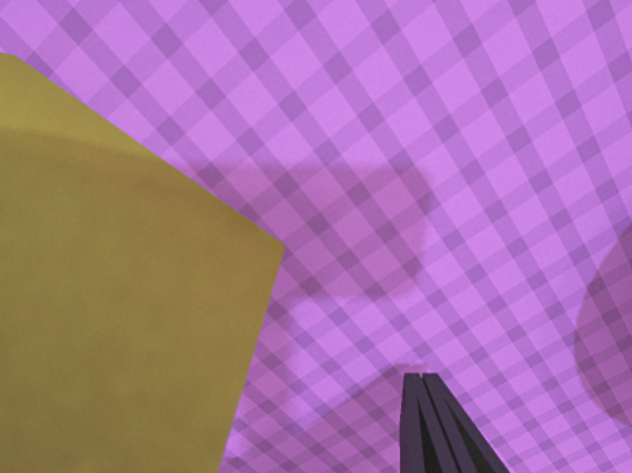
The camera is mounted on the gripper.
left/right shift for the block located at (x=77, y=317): 0.042 m to the left
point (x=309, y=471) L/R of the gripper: Left
